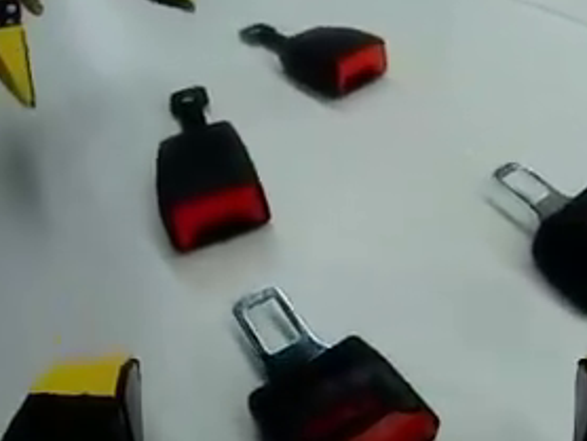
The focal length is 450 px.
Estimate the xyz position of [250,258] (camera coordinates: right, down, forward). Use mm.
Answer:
(-20, 18, 210)

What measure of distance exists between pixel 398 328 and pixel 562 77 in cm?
24.5

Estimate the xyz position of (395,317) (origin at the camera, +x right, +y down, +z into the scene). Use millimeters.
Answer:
(41, 40, 176)

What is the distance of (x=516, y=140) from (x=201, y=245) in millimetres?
188

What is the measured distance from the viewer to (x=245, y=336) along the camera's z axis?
0.595 feet

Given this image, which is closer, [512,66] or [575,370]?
[575,370]

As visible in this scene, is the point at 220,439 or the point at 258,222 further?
the point at 258,222

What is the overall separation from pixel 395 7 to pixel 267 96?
197 mm

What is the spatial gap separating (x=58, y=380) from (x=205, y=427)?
0.076m

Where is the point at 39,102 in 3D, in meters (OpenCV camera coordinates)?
(-0.248, -0.105, 0.370)

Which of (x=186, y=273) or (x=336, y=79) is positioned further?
(x=336, y=79)

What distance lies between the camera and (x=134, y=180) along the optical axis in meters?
0.264

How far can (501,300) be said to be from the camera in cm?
17.2

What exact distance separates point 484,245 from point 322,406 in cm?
11.2

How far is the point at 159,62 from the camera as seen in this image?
1.246 ft

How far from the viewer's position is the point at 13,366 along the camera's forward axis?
0.589 ft

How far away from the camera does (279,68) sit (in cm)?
33.5

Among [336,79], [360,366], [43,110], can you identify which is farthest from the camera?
[43,110]

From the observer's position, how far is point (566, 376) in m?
0.142

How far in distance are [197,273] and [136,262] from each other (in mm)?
36

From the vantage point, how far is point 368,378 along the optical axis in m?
0.133

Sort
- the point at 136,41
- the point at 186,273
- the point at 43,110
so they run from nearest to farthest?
the point at 186,273
the point at 43,110
the point at 136,41

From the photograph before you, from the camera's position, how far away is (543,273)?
17.6 centimetres
